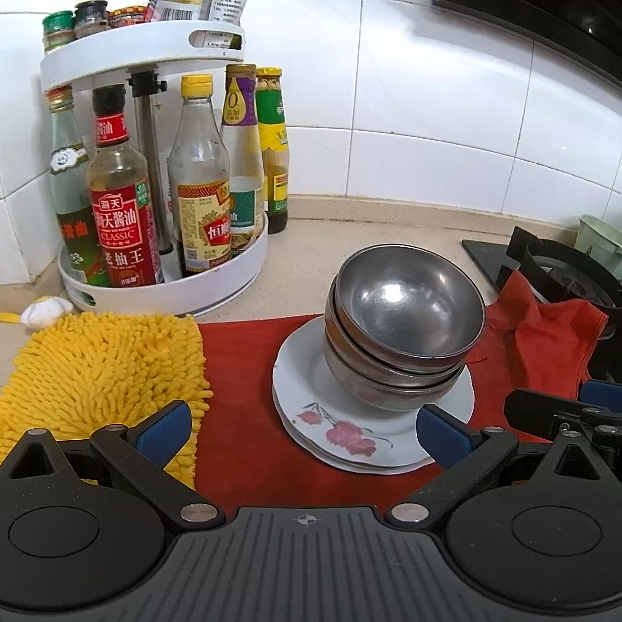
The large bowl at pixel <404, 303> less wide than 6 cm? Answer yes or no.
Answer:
No
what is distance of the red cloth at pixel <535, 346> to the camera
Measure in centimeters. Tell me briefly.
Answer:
The camera sees the red cloth at pixel <535, 346> at a depth of 35.5 cm.
